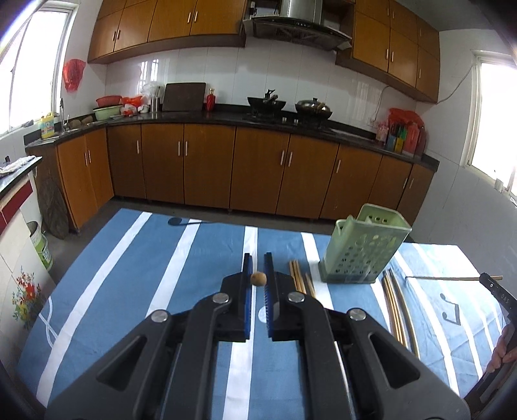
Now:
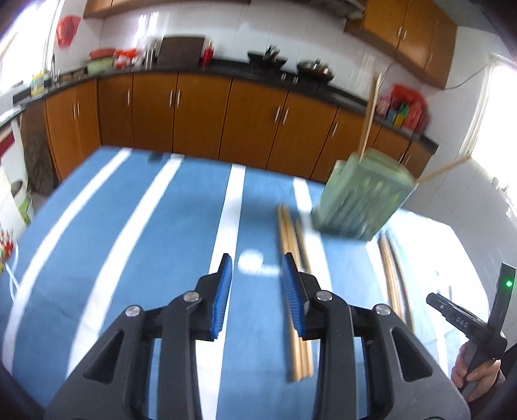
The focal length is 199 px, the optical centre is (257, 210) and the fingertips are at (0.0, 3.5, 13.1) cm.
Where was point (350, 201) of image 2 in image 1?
[351, 253]
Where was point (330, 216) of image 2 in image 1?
[335, 267]
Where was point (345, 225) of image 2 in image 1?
[350, 272]
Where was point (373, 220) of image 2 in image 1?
[375, 263]
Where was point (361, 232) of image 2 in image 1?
[365, 275]
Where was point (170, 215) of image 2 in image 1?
[196, 278]
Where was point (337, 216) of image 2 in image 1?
[341, 266]
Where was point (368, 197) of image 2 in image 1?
[367, 246]
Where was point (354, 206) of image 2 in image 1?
[356, 255]
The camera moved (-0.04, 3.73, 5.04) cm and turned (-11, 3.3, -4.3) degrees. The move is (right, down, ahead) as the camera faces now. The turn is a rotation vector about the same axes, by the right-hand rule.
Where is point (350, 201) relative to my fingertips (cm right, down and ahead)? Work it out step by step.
Match in image 1: (351, 253)
Lens distortion: too large to triangulate
Depth by eye ≈ 27.3 cm
Right of the camera ≈ 13.7 cm
Down from the camera ≈ -1.5 cm
Offset = (right, down, depth) − fingertips = (13.7, -1.5, 27.3) − (0.0, 3.5, 13.1) = (13.7, -5.0, 14.2) cm
Would the fingertips close on that exact spot? no
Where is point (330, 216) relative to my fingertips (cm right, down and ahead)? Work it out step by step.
Match in image 1: (335, 267)
Lens distortion: too large to triangulate
Depth by eye ≈ 29.9 cm
Right of the camera ≈ 11.4 cm
Down from the camera ≈ 0.9 cm
Offset = (right, down, depth) − fingertips = (11.4, 0.9, 29.9) − (0.0, 3.5, 13.1) = (11.4, -2.6, 16.8) cm
Would the fingertips close on that exact spot? no
